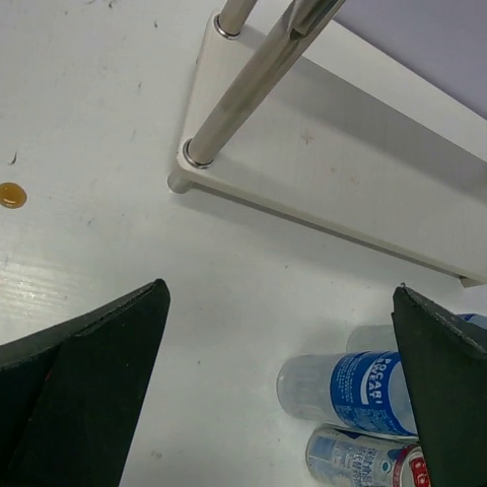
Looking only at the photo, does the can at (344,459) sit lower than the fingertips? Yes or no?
Yes.
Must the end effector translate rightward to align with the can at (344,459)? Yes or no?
Yes.
